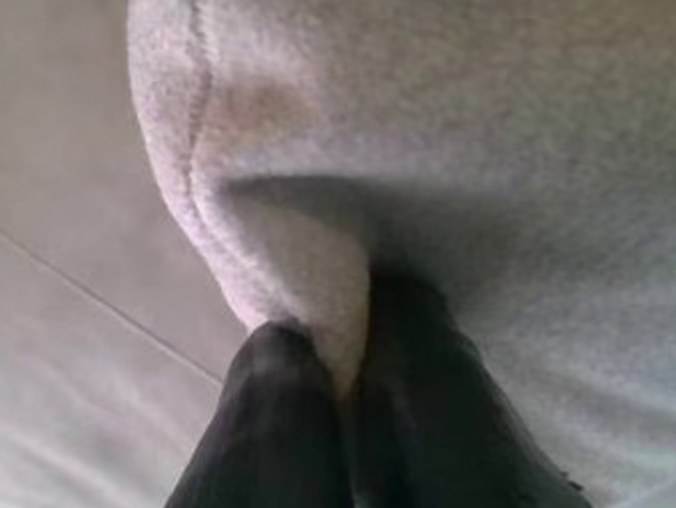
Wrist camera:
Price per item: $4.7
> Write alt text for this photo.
Two dark gripper fingers pinch the edge of a soft grey fabric item.
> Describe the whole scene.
Two dark gripper fingers reach up from the bottom of the view and hold a fold of grey, fuzzy fabric with a seam along its edge. A plain, pale greyish surface with a thin diagonal line is visible to the left. The picture is somewhat blurry.
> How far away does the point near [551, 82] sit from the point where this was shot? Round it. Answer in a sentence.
The distance between the lens and the point near [551, 82] is 7 centimeters.
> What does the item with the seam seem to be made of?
It seems to be made of soft, fuzzy fabric.
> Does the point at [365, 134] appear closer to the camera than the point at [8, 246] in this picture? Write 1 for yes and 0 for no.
1
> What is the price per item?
$4.7 per item
